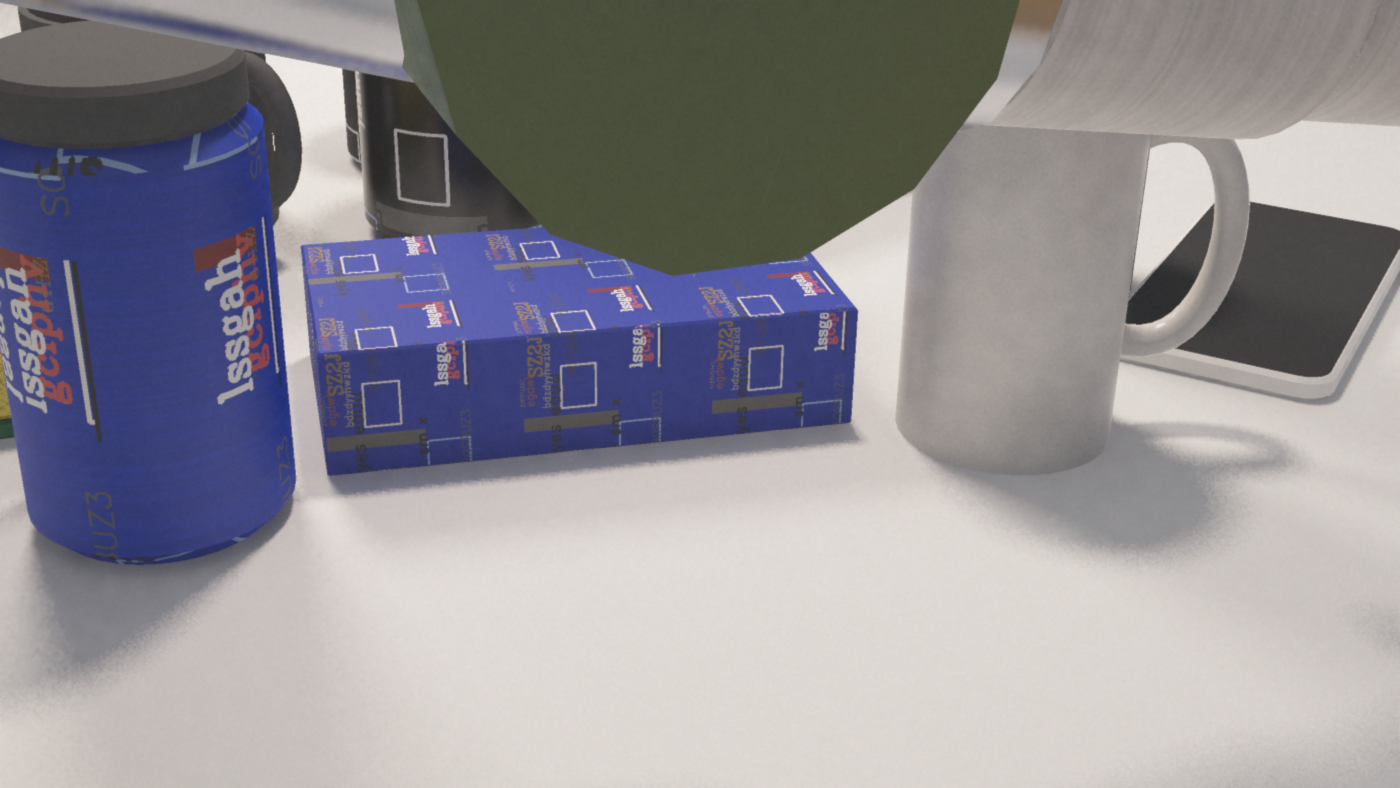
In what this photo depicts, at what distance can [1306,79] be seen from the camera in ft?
1.169

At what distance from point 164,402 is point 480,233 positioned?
0.160 meters

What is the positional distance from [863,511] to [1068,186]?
0.106m

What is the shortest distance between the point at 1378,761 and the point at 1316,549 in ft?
0.309

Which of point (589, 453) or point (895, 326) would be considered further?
point (895, 326)

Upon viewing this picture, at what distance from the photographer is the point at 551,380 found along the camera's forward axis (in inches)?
20.49

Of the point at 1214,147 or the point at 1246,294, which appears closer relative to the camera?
the point at 1214,147

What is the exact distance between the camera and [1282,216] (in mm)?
702

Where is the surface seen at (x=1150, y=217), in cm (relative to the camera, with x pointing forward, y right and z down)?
(72.2, 18.2, -7.1)

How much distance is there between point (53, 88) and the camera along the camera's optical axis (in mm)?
413

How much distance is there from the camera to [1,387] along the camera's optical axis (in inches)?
20.69

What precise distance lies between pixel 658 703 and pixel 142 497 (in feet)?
0.475

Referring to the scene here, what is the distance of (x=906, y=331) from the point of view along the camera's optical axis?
535 millimetres

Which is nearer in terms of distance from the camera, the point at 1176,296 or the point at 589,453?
the point at 589,453

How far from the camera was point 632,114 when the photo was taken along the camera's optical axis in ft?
0.916

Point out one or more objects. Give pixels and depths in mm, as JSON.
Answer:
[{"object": "mug", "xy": [1039, 291], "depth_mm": 499}, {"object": "jar", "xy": [139, 294], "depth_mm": 433}]

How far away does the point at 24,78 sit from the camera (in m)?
0.419

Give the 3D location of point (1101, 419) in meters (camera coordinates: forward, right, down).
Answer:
(0.531, 0.119, 0.008)
